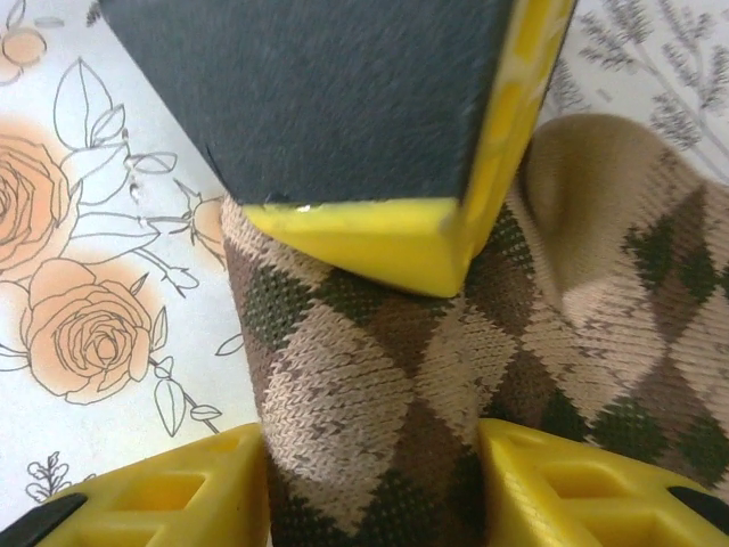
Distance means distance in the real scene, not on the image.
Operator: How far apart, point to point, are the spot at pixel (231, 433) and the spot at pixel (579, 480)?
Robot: ~62 mm
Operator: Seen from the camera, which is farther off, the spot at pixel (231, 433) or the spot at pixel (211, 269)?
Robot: the spot at pixel (211, 269)
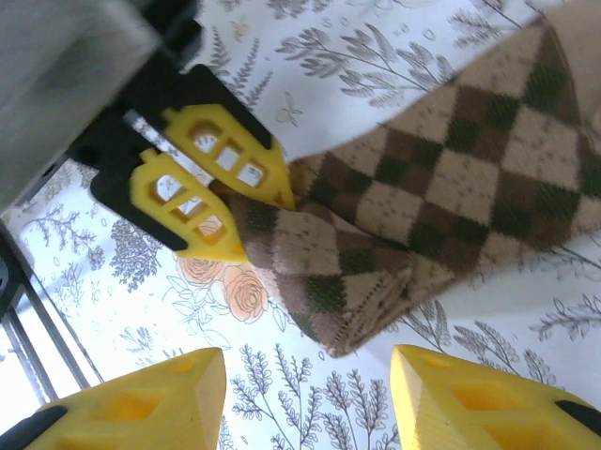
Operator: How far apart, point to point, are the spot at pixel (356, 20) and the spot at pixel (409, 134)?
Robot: ~78 mm
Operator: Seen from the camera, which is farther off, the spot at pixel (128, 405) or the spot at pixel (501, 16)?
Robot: the spot at pixel (501, 16)
